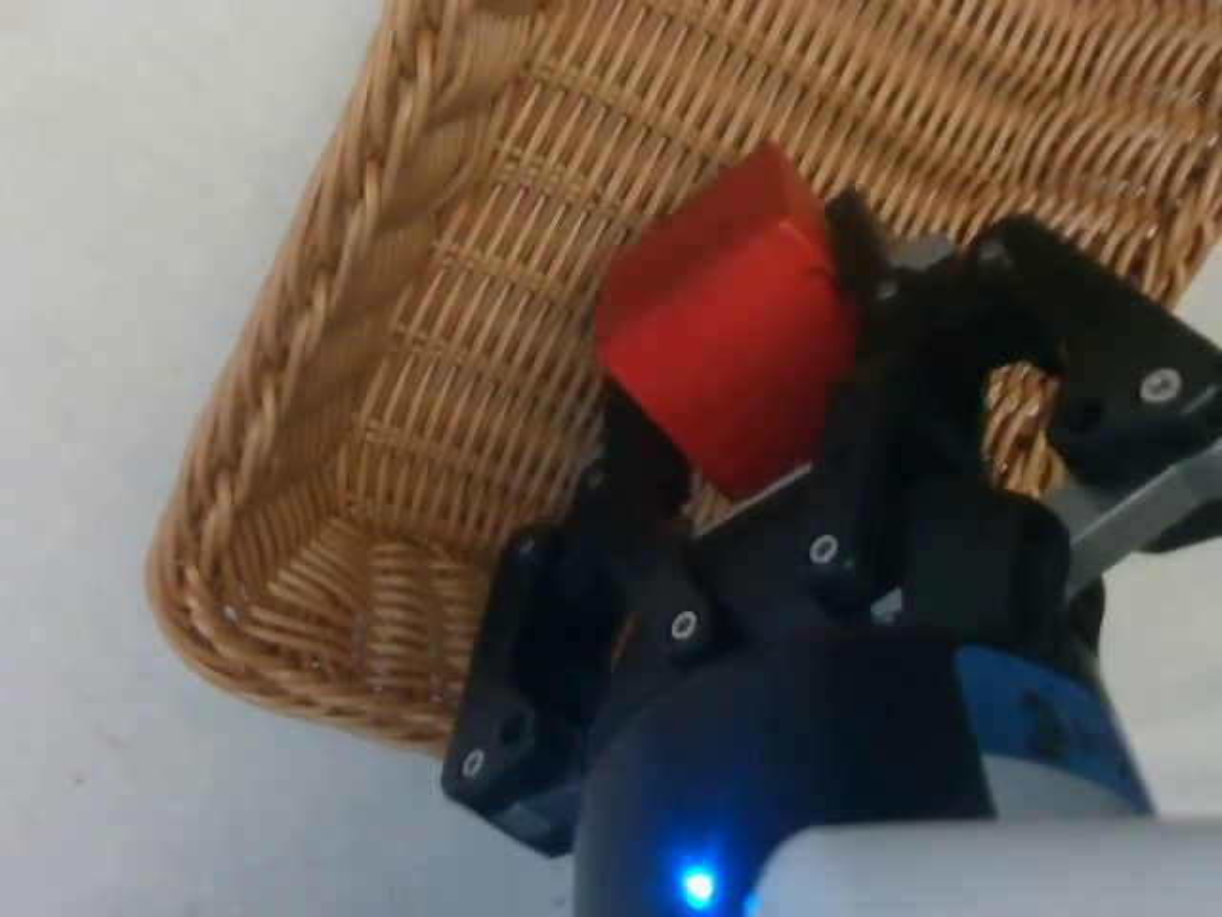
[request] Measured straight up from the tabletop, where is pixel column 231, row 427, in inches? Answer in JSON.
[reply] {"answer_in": 2.3}
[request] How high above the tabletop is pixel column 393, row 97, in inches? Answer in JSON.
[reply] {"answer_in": 2.2}
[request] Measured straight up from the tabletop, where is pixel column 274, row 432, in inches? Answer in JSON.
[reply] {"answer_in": 2.2}
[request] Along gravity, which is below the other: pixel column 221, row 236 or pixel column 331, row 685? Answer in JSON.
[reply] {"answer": "pixel column 221, row 236"}
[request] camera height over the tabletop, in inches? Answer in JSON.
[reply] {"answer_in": 11.6}
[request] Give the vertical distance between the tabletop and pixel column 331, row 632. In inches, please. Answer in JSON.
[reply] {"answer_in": 1.8}
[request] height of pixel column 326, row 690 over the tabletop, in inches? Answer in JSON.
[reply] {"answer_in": 2.5}
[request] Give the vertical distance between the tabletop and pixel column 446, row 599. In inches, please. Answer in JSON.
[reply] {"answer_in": 1.0}
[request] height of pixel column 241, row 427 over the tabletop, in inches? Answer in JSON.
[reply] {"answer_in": 2.2}
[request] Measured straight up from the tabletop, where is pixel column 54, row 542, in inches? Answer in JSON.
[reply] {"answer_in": 0.0}
